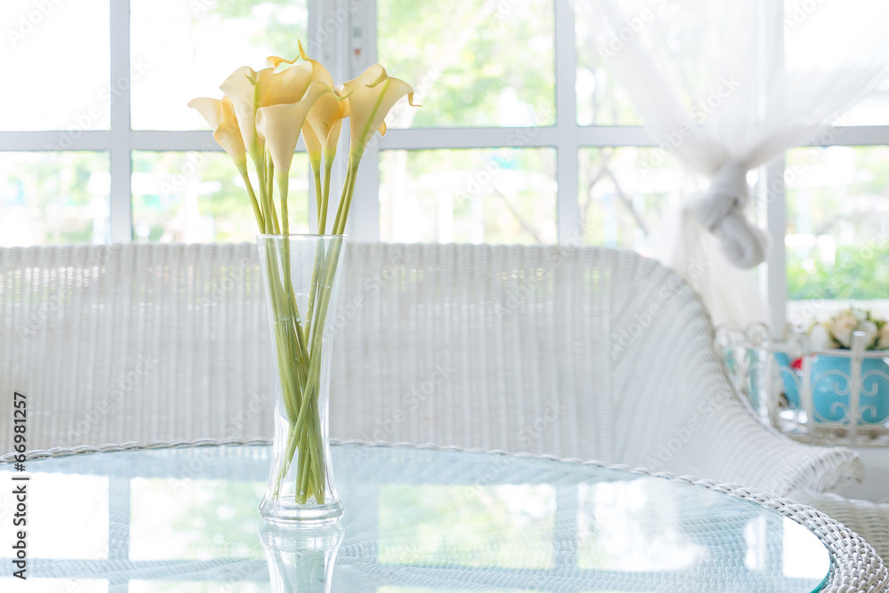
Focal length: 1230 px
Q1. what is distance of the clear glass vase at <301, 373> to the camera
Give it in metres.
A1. 1.158 m.

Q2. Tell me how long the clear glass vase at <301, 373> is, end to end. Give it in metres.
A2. 0.268 m.

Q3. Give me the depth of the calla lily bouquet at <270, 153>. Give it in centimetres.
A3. 114.6 cm.

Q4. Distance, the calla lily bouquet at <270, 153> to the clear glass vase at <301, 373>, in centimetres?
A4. 20.8 cm.

